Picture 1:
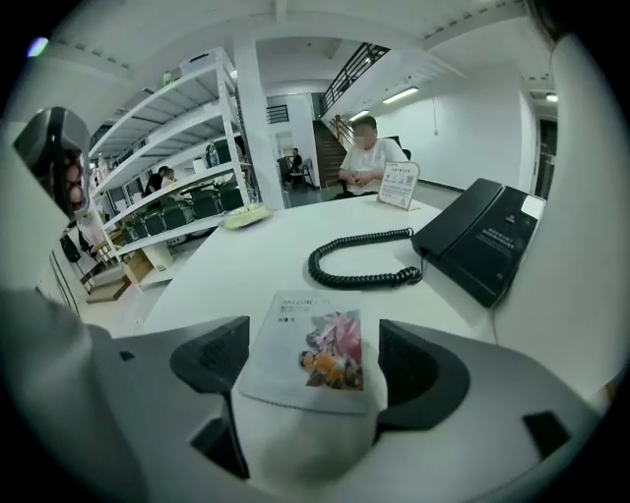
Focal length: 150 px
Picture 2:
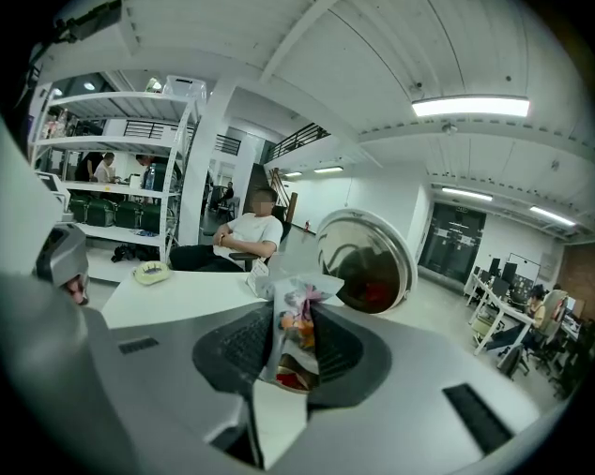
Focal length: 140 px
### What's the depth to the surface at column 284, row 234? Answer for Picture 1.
29.4 cm

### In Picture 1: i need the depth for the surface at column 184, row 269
22.7 cm

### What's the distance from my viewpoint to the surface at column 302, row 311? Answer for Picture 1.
13.5 cm

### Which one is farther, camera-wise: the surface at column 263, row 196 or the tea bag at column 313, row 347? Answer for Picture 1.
the surface at column 263, row 196

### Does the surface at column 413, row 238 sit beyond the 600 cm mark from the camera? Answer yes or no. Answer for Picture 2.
no

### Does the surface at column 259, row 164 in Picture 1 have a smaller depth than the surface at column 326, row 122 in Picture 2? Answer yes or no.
yes

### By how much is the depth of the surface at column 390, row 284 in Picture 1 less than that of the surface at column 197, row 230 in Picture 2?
134.6 cm

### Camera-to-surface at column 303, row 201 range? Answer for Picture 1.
293.9 cm

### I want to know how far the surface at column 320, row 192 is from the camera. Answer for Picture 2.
494.0 cm

